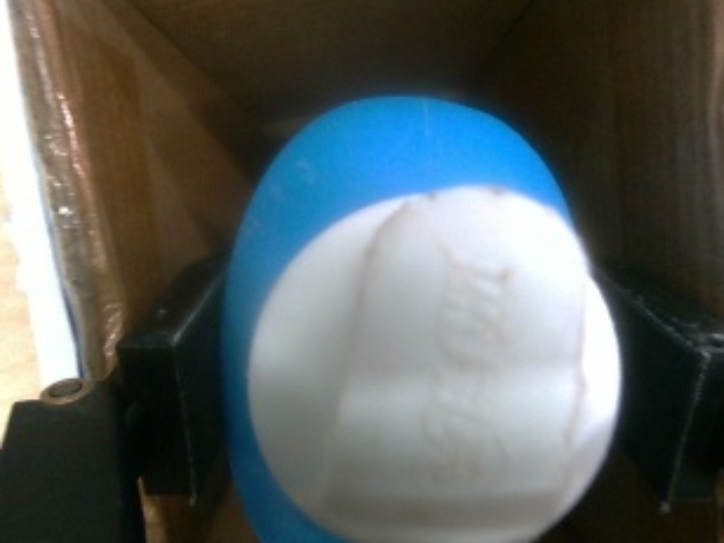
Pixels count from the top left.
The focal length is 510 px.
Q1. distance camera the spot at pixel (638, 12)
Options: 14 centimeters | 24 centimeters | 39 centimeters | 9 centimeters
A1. 9 centimeters

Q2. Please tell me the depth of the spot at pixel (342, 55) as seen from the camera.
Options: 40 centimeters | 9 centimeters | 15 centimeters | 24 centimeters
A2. 15 centimeters

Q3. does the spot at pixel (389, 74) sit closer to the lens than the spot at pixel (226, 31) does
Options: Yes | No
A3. No

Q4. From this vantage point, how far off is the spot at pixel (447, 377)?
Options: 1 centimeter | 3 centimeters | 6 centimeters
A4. 6 centimeters

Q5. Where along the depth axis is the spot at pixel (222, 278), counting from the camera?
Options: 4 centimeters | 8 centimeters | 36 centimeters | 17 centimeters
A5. 8 centimeters

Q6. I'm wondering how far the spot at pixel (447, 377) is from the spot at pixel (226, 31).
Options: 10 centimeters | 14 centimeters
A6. 10 centimeters

